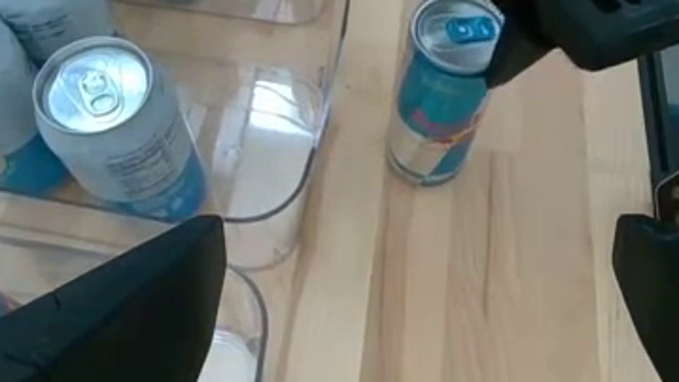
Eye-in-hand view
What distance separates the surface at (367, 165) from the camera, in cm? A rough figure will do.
41 cm
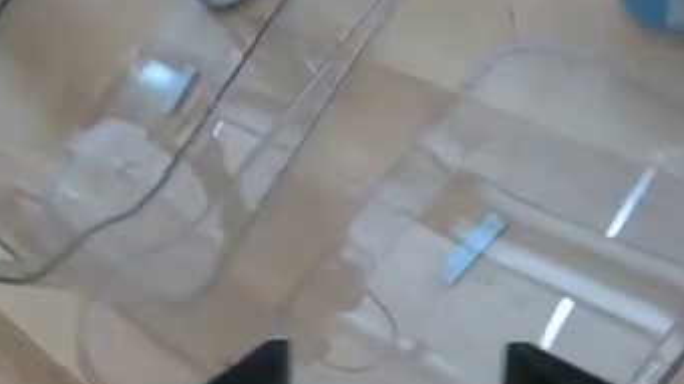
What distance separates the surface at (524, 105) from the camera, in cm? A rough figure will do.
32 cm
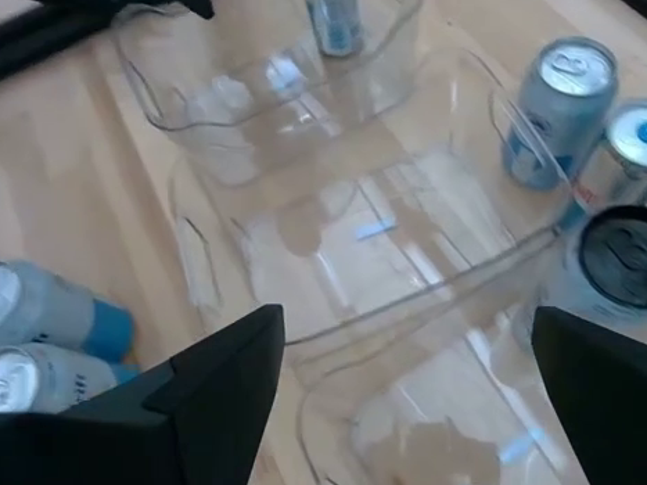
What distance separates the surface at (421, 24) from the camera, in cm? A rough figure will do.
50 cm
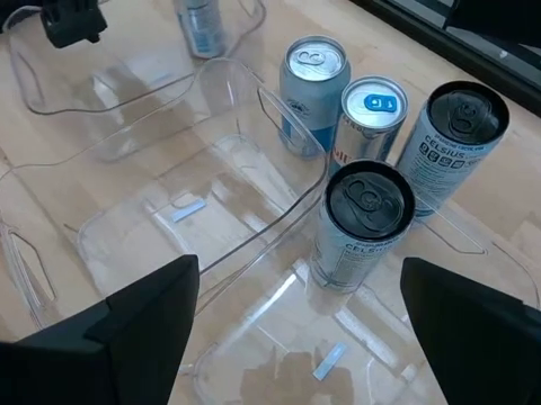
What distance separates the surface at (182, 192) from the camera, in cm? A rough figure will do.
41 cm
